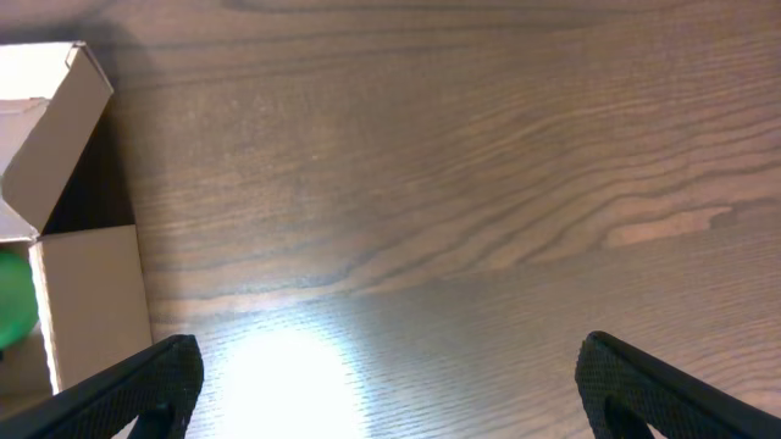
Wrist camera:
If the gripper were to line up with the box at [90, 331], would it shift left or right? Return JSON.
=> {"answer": "left"}
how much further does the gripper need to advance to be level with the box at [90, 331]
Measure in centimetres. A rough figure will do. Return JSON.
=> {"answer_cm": 13}
